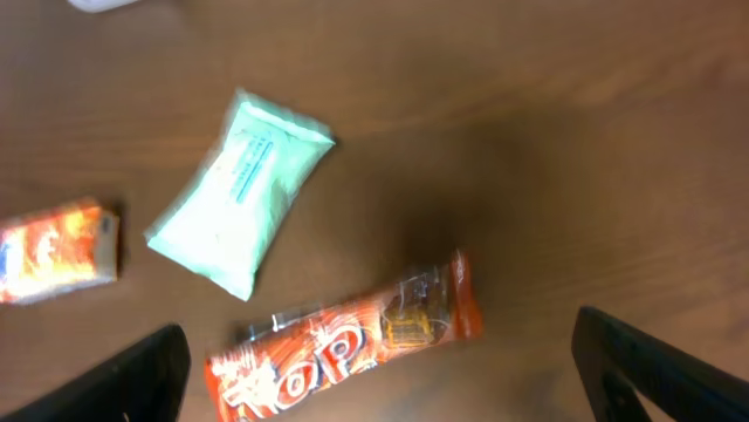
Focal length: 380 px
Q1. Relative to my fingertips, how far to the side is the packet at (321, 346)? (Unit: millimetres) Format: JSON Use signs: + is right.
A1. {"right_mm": -31}

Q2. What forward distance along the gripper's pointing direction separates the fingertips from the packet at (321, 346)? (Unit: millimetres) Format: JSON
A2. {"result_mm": 102}

